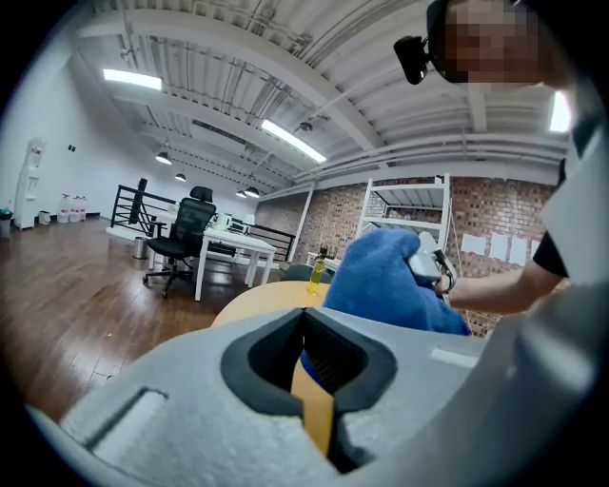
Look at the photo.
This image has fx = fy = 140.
Compute the depth of the spot at 253,282 in camera coordinates. No need to be exact.

2.4 m

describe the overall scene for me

It's a fisheye view of a large, bright office with a dark wood floor, a white beamed ceiling and a brick wall. A light wood table sits just beyond the gripper jaws, and a person on the right is reaching in. Farther back on the left there's a white desk with a black office chair.

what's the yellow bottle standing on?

the light wood table

The orange bottle at pixel 316,276 closer than the spot at 333,244? Reply YES or NO.

YES

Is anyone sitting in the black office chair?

No, the chair is empty.

Tell me the distance from the viewpoint to the spot at 309,216. No need to be exact.

3.8 m

